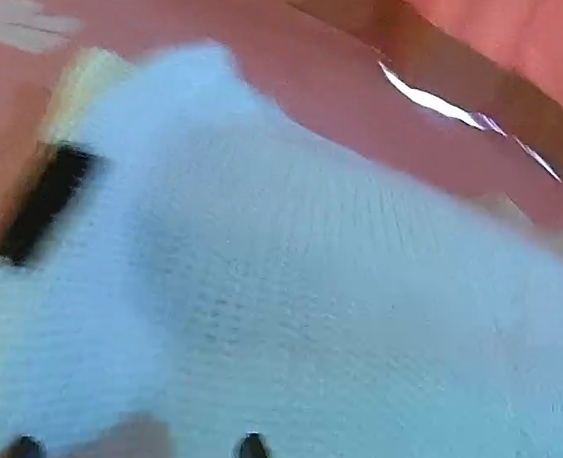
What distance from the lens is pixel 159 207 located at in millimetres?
180

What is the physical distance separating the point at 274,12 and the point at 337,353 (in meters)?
0.423

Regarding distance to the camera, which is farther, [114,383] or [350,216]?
[350,216]

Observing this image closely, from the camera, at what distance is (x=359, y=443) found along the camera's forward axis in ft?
0.537

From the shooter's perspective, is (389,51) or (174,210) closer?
(174,210)

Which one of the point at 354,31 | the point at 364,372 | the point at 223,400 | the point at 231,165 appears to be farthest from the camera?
the point at 354,31

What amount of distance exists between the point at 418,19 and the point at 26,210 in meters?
0.480

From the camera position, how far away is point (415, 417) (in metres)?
0.179

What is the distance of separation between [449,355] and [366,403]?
0.051m

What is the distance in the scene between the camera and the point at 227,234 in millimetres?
189

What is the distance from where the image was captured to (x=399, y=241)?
0.227 metres

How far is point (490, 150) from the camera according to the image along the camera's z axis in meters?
0.513

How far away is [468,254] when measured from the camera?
243 mm

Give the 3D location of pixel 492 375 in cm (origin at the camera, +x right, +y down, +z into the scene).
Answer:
(9.5, 5.8, 20.7)

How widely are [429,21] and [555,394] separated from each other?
0.391m

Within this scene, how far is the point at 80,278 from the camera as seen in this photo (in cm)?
13.4

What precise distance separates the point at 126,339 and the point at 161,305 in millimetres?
21

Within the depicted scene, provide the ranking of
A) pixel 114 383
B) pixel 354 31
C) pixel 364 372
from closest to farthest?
pixel 114 383
pixel 364 372
pixel 354 31

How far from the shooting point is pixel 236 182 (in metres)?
0.207

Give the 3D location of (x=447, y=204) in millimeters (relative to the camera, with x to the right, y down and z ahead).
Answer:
(87, -15, 260)

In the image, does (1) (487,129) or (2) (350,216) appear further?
(1) (487,129)

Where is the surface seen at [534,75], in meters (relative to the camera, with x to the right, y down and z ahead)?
(0.295, -0.181, 0.518)

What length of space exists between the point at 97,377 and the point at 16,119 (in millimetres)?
182
